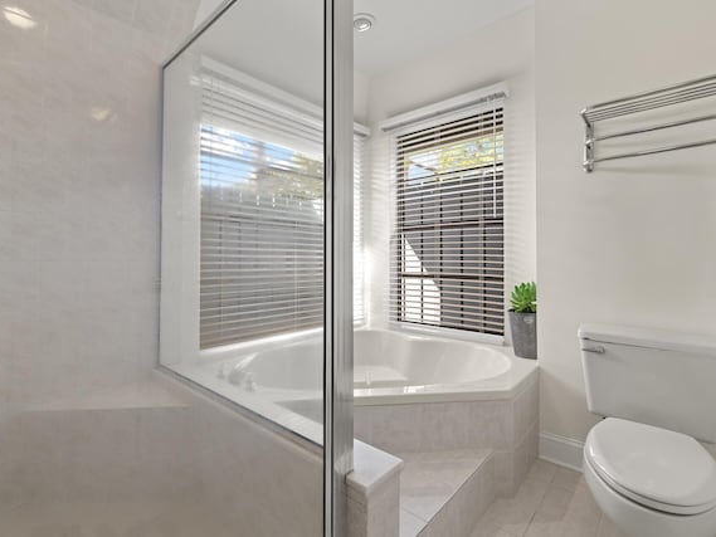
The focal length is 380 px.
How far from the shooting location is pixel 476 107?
2580 mm

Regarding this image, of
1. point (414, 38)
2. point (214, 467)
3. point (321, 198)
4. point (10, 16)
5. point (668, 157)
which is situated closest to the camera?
point (10, 16)

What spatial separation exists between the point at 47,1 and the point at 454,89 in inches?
105

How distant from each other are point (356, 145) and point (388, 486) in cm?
270

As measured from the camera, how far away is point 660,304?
1644 millimetres

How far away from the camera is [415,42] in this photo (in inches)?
107

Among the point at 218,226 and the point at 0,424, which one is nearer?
the point at 0,424

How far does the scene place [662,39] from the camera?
1655 millimetres

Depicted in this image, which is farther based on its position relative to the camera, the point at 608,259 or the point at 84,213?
the point at 608,259

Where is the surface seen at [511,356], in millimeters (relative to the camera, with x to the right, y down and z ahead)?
(908, 519, 2181)

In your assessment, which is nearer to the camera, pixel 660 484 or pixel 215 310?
pixel 215 310

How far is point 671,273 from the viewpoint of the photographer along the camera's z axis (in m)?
1.62

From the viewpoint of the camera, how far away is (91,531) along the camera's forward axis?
0.54 m

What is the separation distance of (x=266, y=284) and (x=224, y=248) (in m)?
0.13

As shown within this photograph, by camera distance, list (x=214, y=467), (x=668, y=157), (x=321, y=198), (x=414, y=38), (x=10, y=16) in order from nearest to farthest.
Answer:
(x=10, y=16) < (x=214, y=467) < (x=321, y=198) < (x=668, y=157) < (x=414, y=38)

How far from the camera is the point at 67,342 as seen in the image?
522mm

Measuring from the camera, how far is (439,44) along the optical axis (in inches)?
108

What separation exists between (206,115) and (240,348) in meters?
0.47

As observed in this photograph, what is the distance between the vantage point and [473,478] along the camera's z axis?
4.93 feet

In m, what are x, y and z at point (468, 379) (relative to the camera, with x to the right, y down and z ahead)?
(0.70, 0.70, 2.34)

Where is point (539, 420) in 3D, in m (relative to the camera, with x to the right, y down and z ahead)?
(0.99, 0.83, 2.00)

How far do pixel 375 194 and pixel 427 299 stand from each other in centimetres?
100

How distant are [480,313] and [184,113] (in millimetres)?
2297
